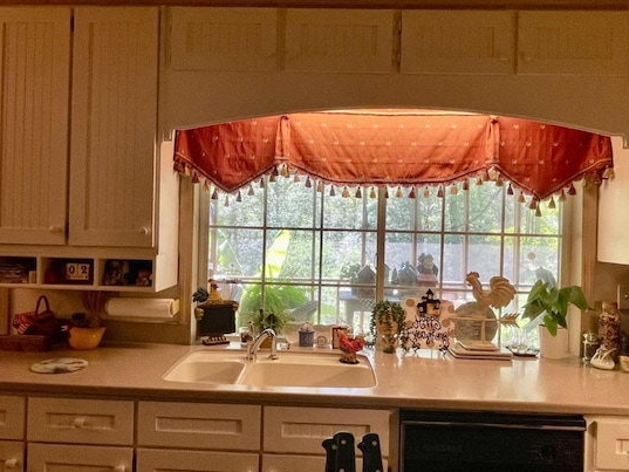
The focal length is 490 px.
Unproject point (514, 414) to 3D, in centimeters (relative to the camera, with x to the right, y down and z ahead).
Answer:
(71, 63, 173)

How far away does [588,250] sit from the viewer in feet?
7.71

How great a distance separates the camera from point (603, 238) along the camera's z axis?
2.27 metres

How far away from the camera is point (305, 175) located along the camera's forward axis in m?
2.41

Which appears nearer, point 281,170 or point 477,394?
point 477,394

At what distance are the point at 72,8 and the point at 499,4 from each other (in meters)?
1.77

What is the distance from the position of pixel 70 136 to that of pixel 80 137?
1.7 inches

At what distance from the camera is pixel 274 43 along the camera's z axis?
6.50 feet

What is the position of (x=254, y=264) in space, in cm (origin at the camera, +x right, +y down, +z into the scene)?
(-32, 15, 257)

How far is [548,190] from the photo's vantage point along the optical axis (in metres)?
2.32

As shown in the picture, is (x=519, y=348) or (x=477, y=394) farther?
(x=519, y=348)

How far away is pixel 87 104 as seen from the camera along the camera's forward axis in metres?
2.01

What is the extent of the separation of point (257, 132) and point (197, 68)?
1.55ft

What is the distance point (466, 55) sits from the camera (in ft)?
6.44

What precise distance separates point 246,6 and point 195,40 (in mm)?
256

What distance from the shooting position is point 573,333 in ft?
7.91

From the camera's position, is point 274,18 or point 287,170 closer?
point 274,18

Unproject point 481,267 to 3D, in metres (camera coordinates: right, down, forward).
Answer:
(0.87, 0.16, 2.53)

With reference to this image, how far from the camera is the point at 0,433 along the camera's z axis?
5.97ft

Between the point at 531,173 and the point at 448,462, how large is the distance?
1.37 metres

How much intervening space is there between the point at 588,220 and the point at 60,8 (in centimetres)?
258
